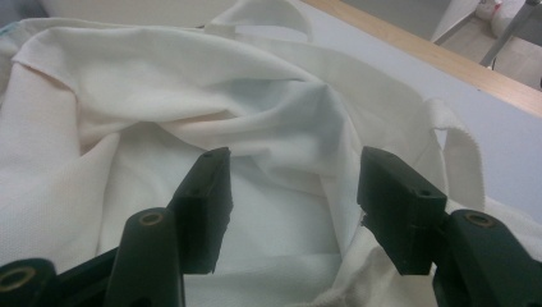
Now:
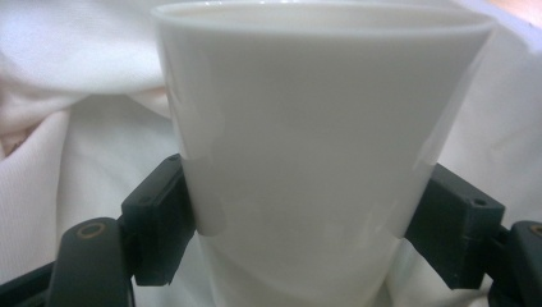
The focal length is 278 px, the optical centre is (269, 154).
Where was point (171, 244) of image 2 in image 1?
on the gripper
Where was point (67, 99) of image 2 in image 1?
[121, 124]
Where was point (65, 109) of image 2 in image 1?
[119, 131]
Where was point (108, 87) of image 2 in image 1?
[151, 117]
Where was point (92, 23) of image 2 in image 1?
[146, 77]
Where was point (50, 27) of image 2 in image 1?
[119, 78]
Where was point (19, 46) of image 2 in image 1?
[99, 89]
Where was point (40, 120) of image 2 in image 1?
[99, 139]
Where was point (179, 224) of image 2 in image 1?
on the gripper
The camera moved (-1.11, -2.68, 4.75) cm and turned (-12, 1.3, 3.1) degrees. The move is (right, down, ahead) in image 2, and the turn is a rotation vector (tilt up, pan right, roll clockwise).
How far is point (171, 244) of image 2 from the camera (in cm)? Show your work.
Match in image 1: it moves with the camera, so can't triangulate
Depth by eye ≈ 7.4 cm
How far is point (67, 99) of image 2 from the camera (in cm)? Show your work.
Match in image 1: (121, 124)
Lens distortion: small
Without the rotation = (121, 124) rotated by (12, -1.3, -3.1) degrees = (103, 71)
Shift in x = 103 − 67 = 36 px
Pixels from centre = 103 − 269 = -166 px
Depth = (focal length × move right − pixels from centre × move ahead) ÷ shift = (278 × (-1.11) − (-166) × 4.75) ÷ 36 = (-308.58 − (-788.5)) ÷ 36 = 479.92 ÷ 36 = 13.3 cm
